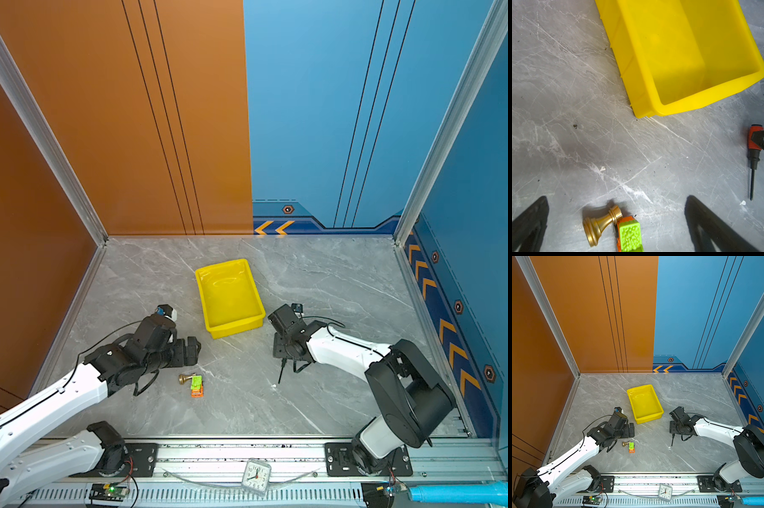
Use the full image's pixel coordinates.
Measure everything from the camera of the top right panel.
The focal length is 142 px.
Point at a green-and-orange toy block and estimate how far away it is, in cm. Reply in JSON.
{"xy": [628, 235], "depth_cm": 16.1}
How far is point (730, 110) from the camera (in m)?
0.26
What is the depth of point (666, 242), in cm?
19.8
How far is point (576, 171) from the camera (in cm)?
18.3
